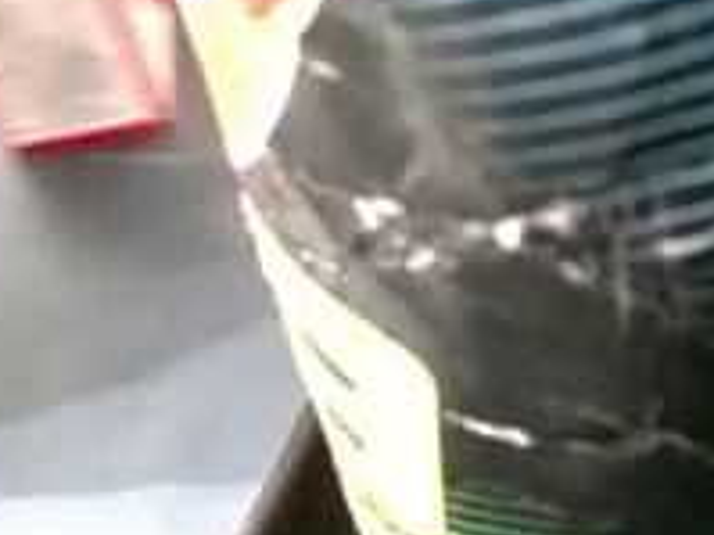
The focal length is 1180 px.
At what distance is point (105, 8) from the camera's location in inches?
13.99

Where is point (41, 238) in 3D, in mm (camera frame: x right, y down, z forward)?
(-89, -8, 363)

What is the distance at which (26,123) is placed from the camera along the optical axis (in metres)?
0.380

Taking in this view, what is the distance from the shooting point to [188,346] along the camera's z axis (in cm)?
32.1

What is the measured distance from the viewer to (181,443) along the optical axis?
298 mm

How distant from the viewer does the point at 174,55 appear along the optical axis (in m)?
0.410

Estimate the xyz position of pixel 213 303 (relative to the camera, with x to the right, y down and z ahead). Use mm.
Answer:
(-37, 10, 330)

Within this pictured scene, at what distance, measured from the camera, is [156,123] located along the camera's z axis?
0.384m

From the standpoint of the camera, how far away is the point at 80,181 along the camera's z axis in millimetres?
379

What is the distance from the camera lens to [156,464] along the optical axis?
0.295 metres

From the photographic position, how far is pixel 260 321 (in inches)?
12.68
